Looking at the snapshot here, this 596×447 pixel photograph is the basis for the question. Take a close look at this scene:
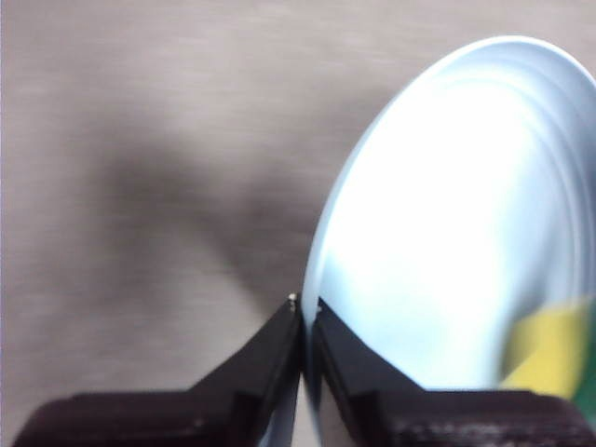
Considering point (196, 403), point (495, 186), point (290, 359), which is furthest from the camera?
point (495, 186)

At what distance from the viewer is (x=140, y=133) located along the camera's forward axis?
0.935 ft

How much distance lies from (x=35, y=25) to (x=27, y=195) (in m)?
0.127

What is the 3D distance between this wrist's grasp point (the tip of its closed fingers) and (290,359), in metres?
0.033

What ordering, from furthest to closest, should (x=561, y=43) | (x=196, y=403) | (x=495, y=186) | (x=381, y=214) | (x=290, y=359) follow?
1. (x=561, y=43)
2. (x=495, y=186)
3. (x=381, y=214)
4. (x=290, y=359)
5. (x=196, y=403)

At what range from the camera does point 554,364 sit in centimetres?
20.2

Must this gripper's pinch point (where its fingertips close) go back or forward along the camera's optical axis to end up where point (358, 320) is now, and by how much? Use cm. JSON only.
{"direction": "forward", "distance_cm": 1.9}

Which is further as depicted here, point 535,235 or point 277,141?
point 277,141

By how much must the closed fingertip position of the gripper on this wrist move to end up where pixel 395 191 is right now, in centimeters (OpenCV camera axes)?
(3.3, -3.9, 2.4)

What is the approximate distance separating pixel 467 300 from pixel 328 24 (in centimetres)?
25.8

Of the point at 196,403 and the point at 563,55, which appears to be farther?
the point at 563,55

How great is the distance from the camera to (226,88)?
308 millimetres

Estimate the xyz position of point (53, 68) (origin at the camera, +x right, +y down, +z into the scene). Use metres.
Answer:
(-0.171, -0.106, 0.288)

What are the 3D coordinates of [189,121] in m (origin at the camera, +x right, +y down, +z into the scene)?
(-0.080, -0.072, 0.294)

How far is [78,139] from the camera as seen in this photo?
0.277 m

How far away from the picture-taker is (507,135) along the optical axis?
7.26 inches

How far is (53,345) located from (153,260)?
0.229ft

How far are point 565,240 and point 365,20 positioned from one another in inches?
9.54

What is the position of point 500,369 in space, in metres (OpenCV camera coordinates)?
(0.089, 0.066, 0.193)

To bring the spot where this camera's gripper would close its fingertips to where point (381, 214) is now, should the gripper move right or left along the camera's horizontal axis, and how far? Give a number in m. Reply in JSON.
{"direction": "right", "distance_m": 0.028}

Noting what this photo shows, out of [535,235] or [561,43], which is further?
[561,43]

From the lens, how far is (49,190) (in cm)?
26.4

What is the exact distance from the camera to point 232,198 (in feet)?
0.921

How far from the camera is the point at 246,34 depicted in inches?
12.87

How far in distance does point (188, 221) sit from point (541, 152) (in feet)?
0.658

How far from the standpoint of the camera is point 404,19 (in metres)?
0.364

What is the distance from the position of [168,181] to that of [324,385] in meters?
0.213
